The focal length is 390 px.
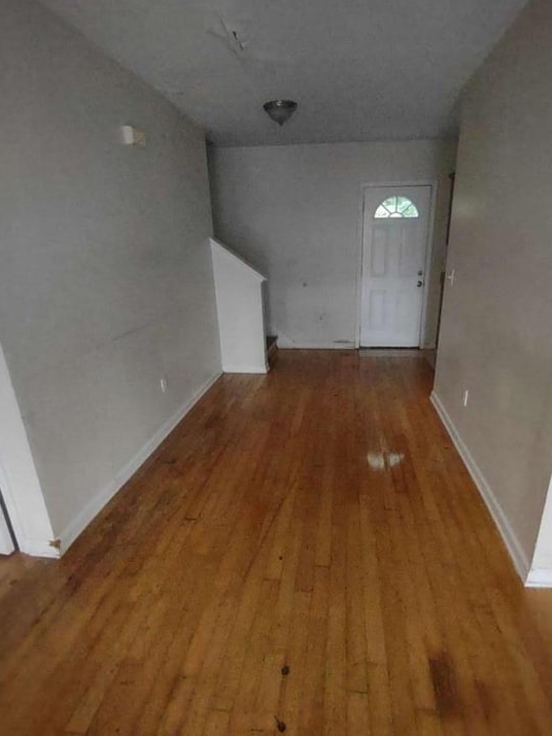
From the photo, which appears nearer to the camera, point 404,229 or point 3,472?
point 3,472

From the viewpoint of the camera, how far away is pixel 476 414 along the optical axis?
229 cm

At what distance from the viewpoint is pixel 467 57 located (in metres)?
2.19

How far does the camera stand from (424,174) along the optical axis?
429 cm

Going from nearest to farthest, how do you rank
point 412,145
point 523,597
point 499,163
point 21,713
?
point 21,713, point 523,597, point 499,163, point 412,145

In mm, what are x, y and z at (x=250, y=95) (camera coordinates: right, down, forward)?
(-177, -1981, 2804)

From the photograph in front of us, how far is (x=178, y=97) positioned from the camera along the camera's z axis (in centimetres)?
287

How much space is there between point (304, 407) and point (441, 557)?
1786 mm

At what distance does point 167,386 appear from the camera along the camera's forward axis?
3026 millimetres

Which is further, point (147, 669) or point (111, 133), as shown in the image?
point (111, 133)

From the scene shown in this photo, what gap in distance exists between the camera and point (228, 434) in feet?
9.79

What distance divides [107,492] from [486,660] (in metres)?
1.96

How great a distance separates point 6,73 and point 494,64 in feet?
7.79

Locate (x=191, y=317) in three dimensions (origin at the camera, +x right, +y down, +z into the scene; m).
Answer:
(-0.75, -0.45, 3.48)

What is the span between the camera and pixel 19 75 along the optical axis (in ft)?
5.36

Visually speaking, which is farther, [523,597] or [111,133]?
[111,133]

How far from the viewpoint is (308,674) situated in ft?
4.35

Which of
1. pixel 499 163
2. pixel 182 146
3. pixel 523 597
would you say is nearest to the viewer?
pixel 523 597

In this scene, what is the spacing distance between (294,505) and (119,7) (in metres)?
2.55

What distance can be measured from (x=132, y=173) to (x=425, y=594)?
9.30 feet

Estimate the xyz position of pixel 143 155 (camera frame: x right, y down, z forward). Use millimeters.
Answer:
(-891, -1439, 2659)

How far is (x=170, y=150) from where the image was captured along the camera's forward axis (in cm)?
305

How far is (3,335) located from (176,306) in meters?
1.66
